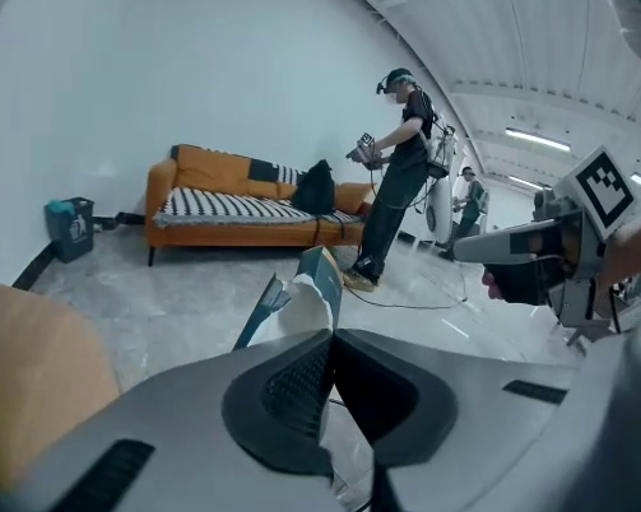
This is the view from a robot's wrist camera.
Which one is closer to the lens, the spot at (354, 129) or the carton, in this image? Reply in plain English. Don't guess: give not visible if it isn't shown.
Comparing how far the spot at (354, 129) and the carton are from the camera, the nearer is the carton.

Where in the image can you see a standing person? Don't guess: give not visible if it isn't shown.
(394, 185)

